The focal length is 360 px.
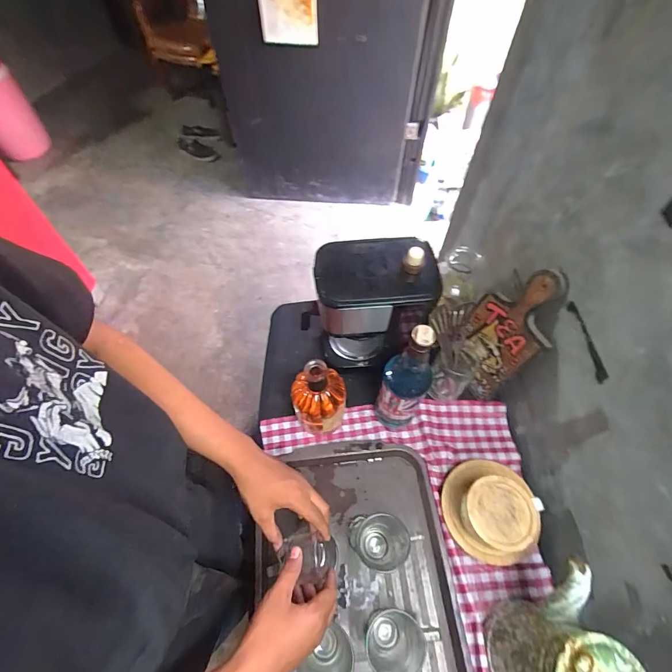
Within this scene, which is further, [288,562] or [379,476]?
[379,476]

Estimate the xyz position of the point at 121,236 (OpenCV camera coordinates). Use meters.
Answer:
(-1.187, -0.548, 2.004)

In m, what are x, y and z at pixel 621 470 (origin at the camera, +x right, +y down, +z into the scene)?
(0.357, 0.168, 0.454)

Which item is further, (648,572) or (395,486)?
(395,486)

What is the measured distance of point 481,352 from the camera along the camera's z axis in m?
0.698

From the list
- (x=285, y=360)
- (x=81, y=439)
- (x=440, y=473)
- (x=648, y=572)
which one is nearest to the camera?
(x=81, y=439)

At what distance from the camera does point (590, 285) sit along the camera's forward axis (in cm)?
50.3

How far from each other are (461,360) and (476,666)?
1.560 ft

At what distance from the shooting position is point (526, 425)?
665mm

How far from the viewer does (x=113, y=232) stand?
2006 mm

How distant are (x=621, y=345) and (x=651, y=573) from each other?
0.264 metres

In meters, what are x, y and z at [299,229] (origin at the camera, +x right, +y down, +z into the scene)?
(-0.206, -0.603, 2.048)

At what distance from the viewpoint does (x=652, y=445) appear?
41.2 centimetres

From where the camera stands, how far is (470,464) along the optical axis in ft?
2.116

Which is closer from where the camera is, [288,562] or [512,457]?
[288,562]

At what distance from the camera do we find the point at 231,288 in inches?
72.83

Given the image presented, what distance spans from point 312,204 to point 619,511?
2.080 m

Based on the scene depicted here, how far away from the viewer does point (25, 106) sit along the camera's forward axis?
6.642ft

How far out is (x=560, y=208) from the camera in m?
0.555

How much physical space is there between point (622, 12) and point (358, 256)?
0.427 m

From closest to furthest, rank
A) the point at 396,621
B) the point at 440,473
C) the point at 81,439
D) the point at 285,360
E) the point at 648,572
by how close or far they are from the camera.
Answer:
the point at 81,439 → the point at 648,572 → the point at 396,621 → the point at 440,473 → the point at 285,360

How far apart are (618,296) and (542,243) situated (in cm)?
18.0

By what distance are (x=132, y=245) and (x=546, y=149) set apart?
2024mm
